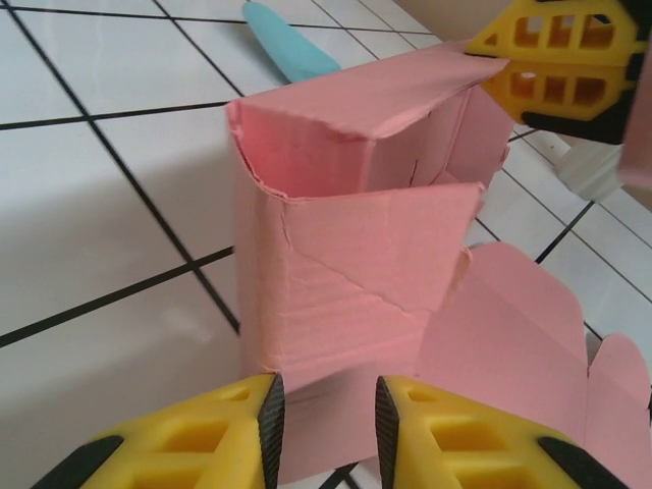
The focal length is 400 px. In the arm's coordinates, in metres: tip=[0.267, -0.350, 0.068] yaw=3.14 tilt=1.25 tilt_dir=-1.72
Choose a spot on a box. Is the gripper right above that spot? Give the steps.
Box: at (346, 275)
Spot straight below the gripper: (256, 463)
Gap right in the picture ≈ -0.008 m (measured parallel to the ground, though from here the point appears right of the landing spot)
Gap up in the picture ≈ 0.013 m
Picture right, in the arm's axes = (cos(yaw), sin(yaw)) = (cos(3.14), sin(3.14)) = (-1.000, 0.002)
Picture up, in the arm's axes = (-sin(yaw), cos(yaw)) = (-0.002, -1.000)
Move = gap right × picture right + gap up × picture up = -0.008 × (-1.000, 0.002) + 0.013 × (-0.002, -1.000) = (0.008, -0.013) m
Target = tip + move = (0.267, -0.350) + (0.008, -0.013) = (0.275, -0.363) m
Distance to move = √(0.008² + (-0.013)²) = 0.015 m
Lined up (within 0.02 m)? 0.015 < 0.02, so yes
